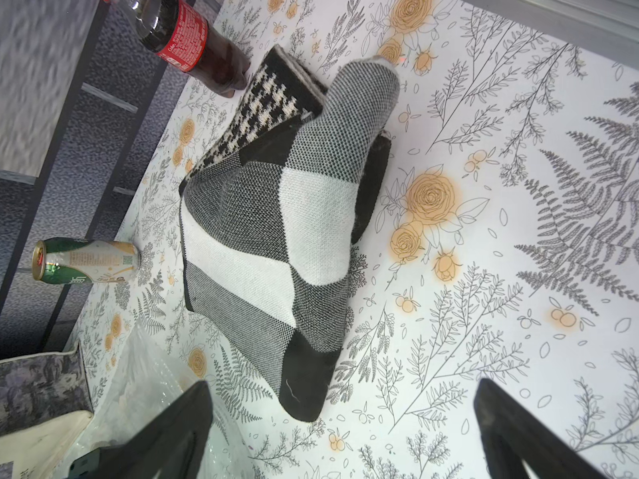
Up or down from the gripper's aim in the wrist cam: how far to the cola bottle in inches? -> Up 5.8 in
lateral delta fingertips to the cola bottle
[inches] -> Left 7.2 in
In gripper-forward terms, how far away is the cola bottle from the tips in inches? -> Approximately 11.5 in
